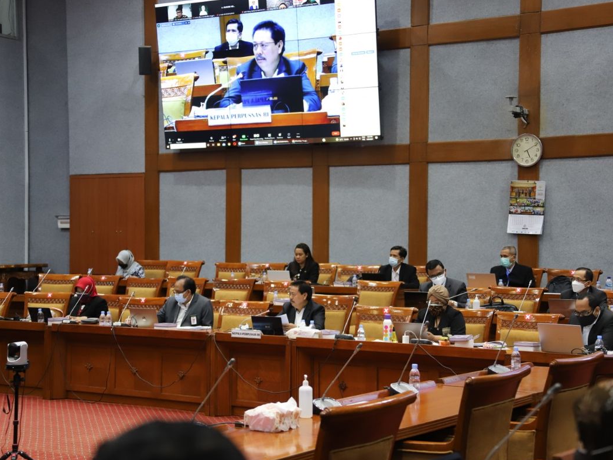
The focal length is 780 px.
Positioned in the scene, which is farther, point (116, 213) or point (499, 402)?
point (116, 213)

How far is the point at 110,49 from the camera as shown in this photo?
1372cm

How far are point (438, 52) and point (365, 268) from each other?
337 centimetres

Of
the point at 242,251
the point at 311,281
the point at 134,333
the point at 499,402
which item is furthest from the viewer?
the point at 242,251

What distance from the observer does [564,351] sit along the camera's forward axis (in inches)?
213

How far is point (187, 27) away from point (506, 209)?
5777 mm

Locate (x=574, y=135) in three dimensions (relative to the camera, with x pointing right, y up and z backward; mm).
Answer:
(3595, 1274, -10434)

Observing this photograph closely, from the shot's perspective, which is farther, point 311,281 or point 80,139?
point 80,139

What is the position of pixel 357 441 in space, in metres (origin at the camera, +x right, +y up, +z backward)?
(0.17, -0.72, -2.64)

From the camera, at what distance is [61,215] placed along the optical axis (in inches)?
573

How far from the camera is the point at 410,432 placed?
334cm

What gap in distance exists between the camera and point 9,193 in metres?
14.3

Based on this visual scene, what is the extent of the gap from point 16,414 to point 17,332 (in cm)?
319

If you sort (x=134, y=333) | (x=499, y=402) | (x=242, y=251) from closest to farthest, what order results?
(x=499, y=402) → (x=134, y=333) → (x=242, y=251)

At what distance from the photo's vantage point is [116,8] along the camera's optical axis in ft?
44.9

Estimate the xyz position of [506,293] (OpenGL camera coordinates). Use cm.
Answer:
(216, -68, -836)

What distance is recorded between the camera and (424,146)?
11.4 metres

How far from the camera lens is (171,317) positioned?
7.66 metres

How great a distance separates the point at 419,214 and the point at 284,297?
3686 mm

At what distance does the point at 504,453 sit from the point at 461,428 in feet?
1.61

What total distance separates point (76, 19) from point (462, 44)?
7097 mm

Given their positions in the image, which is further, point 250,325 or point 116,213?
point 116,213

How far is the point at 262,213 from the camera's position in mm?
12622
